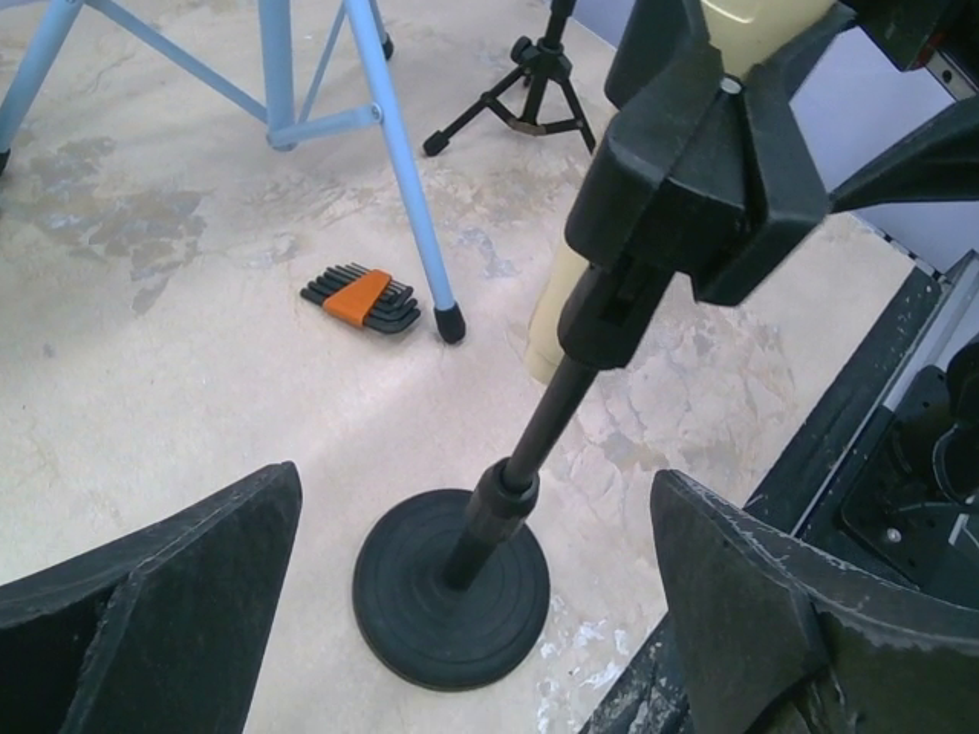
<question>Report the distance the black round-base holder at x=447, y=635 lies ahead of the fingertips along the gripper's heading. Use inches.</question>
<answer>About 1.8 inches</answer>
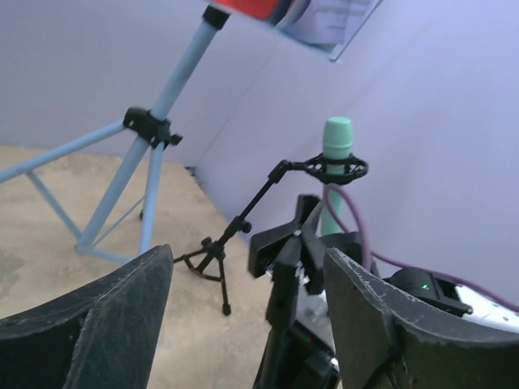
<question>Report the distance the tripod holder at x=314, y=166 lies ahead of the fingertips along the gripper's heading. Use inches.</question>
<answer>About 12.3 inches</answer>
